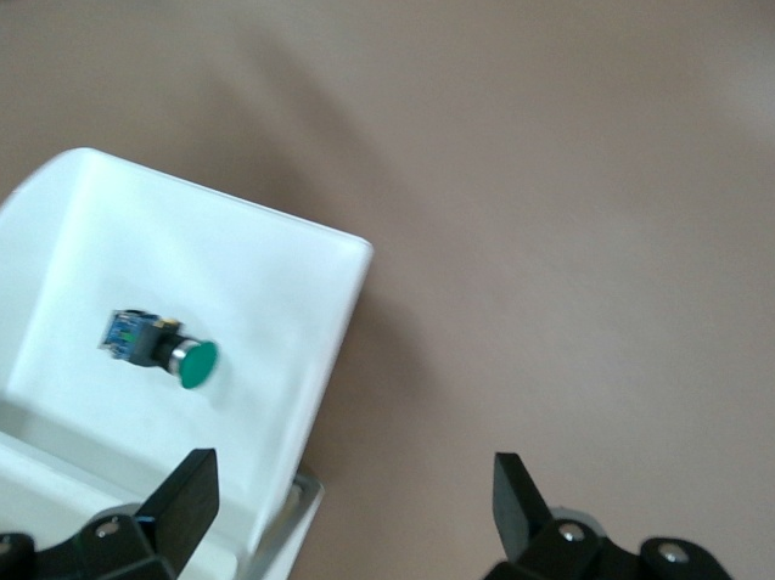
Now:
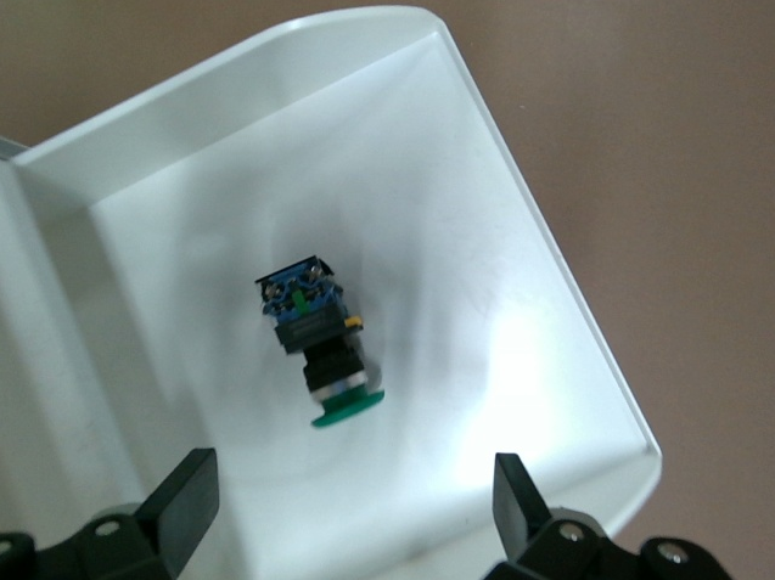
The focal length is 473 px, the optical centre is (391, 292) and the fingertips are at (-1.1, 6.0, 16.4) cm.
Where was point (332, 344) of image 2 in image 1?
[161, 342]
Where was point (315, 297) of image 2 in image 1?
[135, 328]
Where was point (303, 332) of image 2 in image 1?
[141, 349]
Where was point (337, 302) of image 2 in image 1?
[147, 321]
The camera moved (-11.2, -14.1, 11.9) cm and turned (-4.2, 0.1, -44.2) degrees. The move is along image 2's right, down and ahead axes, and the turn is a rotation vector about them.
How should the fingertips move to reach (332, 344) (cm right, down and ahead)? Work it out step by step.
Same point in image 1: (161, 342)
Lens distortion: small
Corrected for the turn = (161, 342) rotated by (4.2, -0.1, 44.2) degrees = (201, 134)
Disparity in y = 134 - 344 = -210 px
Pixels from centre = 134 - 292 = -158 px
Depth = (focal length * move down - pixels from centre * move ahead) / disparity = (473 * (-14.1) - (-158) * 11.9) / (-210) = (-6669.3 - (-1880.2)) / (-210) = -4789.1 / (-210) = 22.8 cm
Right of the camera = (x - centre x) * depth / focal length = (332 - 391) * 22.8 / 473 = -2.8 cm
Down from the camera = (y - centre y) * depth / focal length = (344 - 292) * 22.8 / 473 = 2.5 cm
From the fingertips = (right, down, depth) - fingertips = (-2.8, 2.5, 22.8) - (-1.1, 6.0, 16.4) = (-1.7, -3.5, 6.4) cm
Between the fingers? no
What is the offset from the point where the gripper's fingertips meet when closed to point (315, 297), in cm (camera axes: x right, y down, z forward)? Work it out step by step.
Same point in image 1: (135, 328)
Lens distortion: small
Corrected for the turn = (135, 328) rotated by (4.2, -0.1, 44.2) degrees = (192, 105)
Disparity in y = 105 - 297 = -192 px
Pixels from centre = 105 - 292 = -187 px
Depth = (focal length * move down - pixels from centre * move ahead) / disparity = (473 * (-14.1) - (-187) * 11.9) / (-192) = (-6669.3 - (-2225.3)) / (-192) = -4444 / (-192) = 23.1 cm
Right of the camera = (x - centre x) * depth / focal length = (315 - 391) * 23.1 / 473 = -3.7 cm
Down from the camera = (y - centre y) * depth / focal length = (297 - 292) * 23.1 / 473 = 0.2 cm
From the fingertips = (right, down, depth) - fingertips = (-3.7, 0.2, 23.1) - (-1.1, 6.0, 16.4) = (-2.6, -5.8, 6.7) cm
Between the fingers? no
